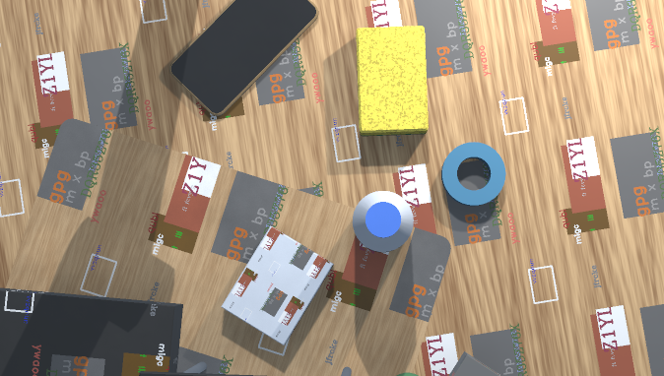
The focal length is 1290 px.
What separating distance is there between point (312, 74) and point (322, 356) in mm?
272

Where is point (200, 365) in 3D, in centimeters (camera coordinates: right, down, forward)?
(-12.2, 16.5, 119.7)

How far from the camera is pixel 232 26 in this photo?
1.240 metres

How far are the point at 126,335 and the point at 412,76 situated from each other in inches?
14.03

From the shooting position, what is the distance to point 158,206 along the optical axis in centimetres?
124.1

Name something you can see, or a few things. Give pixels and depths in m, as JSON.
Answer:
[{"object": "phone", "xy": [243, 40], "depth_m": 1.239}, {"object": "sponge", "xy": [392, 81], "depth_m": 1.204}, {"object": "bottle", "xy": [382, 221], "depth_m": 1.074}]

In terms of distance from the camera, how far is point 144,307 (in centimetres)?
118.3

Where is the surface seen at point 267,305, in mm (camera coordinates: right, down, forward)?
(-60, 110, 1204)

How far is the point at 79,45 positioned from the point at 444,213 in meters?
0.390

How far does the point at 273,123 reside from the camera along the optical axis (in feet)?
4.075

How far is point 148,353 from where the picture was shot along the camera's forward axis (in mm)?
1181

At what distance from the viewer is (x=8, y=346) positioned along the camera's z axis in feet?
3.889

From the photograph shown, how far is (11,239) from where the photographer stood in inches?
49.00

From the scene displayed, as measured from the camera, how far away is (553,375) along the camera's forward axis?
1.220 meters

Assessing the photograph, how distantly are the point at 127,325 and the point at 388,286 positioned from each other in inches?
9.74
